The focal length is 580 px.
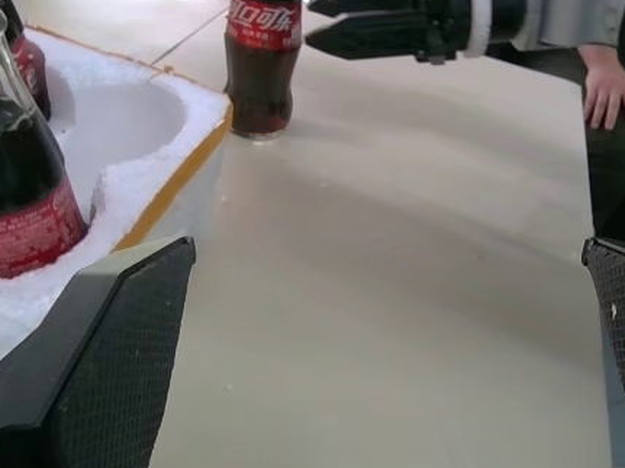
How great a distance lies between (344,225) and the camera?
382mm

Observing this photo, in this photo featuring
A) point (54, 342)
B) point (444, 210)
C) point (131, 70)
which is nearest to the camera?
point (54, 342)

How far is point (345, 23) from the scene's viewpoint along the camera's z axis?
1.165ft

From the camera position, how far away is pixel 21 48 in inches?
10.86

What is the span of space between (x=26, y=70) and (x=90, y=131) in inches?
1.62

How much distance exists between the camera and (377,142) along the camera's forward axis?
18.14 inches

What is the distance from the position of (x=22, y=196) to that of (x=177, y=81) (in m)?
0.123

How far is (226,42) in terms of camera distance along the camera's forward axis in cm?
40.0

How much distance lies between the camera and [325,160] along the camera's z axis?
434 millimetres

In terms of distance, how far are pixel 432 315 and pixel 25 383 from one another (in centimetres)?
29.3

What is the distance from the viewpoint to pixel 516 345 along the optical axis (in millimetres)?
328

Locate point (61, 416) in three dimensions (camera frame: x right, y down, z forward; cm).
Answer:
(-2.6, 1.9, 6.1)

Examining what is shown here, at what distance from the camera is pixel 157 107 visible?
0.943ft

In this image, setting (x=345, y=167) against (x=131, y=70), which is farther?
(x=345, y=167)

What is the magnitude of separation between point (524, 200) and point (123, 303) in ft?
1.337

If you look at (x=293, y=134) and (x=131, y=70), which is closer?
(x=131, y=70)

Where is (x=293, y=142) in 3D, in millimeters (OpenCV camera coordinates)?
(-14, -71, 444)

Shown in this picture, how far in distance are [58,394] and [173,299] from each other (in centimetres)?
3.3

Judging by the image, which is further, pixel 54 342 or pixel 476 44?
pixel 476 44

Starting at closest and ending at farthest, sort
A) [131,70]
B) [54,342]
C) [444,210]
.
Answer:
[54,342] < [131,70] < [444,210]

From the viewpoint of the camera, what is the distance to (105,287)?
76 mm

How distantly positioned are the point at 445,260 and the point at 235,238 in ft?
0.445

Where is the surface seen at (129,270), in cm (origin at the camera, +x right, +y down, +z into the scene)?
(-2.5, 0.5, 8.1)
